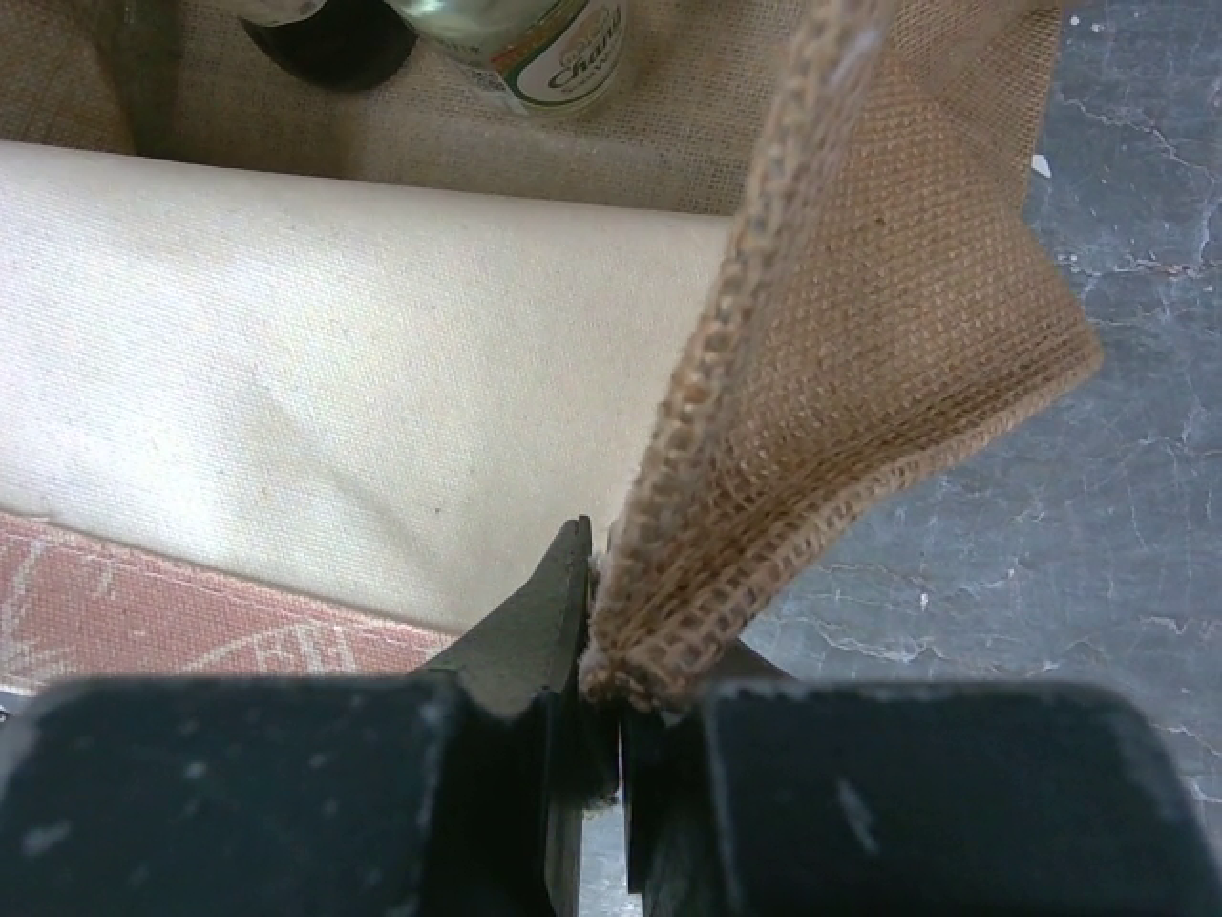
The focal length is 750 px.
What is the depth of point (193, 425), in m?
0.148
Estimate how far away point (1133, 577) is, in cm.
27.4
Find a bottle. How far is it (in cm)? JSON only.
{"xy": [346, 46], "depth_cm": 25.2}
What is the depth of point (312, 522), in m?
0.151
